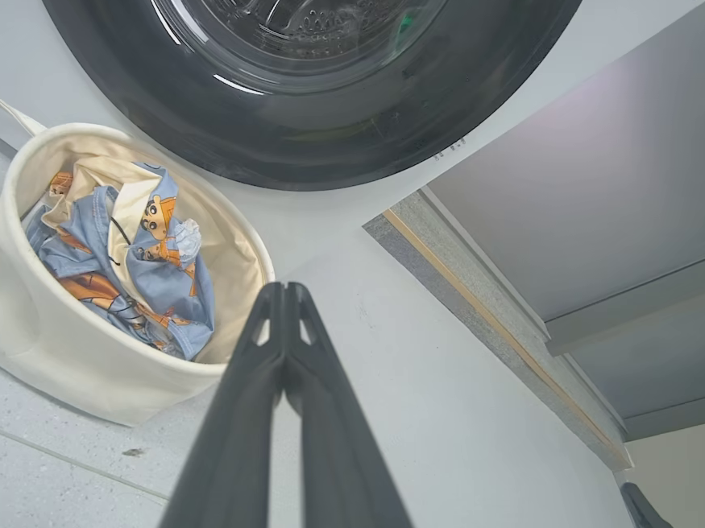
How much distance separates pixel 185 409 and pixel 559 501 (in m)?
1.429

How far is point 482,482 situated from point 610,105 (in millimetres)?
1150

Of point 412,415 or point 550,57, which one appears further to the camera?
point 412,415

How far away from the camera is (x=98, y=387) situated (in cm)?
37.2

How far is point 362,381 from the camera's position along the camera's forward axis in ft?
2.901

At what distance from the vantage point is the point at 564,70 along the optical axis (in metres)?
0.392

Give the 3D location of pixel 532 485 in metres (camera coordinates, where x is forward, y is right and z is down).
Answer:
(1.320, 0.554, 0.692)

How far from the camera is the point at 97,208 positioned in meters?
0.354

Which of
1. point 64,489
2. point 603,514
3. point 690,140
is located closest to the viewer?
point 64,489

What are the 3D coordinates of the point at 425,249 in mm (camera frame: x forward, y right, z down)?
(1311, 226, -48)

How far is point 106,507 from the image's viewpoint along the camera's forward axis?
403mm

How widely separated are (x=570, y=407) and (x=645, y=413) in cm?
81.1

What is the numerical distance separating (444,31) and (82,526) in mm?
607

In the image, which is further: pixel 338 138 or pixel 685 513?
pixel 685 513

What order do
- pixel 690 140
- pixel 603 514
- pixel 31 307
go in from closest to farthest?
pixel 31 307
pixel 690 140
pixel 603 514

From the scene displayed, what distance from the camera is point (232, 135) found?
1.345 feet

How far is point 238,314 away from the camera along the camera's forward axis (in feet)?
1.469

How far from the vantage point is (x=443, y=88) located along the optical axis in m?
0.364

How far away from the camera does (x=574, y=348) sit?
6.015 ft

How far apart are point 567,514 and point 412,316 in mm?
899

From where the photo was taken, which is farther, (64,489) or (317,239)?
(317,239)

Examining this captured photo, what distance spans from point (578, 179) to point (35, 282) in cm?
155.3

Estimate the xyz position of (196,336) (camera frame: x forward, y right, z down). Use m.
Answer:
(0.378, -0.156, 0.073)
